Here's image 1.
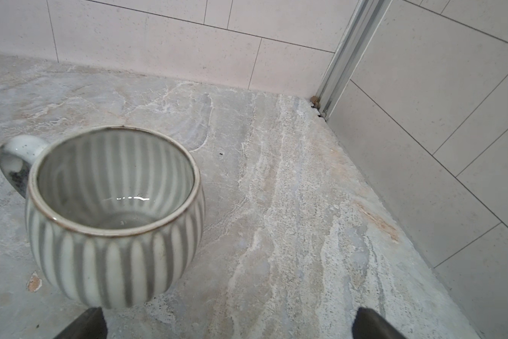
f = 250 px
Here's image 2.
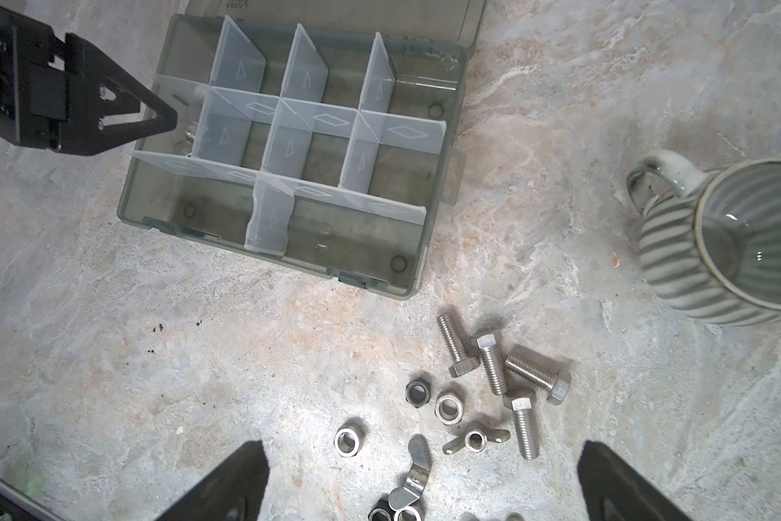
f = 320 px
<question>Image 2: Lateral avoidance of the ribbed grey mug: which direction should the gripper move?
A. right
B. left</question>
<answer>B</answer>
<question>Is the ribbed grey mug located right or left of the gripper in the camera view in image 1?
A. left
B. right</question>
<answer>A</answer>
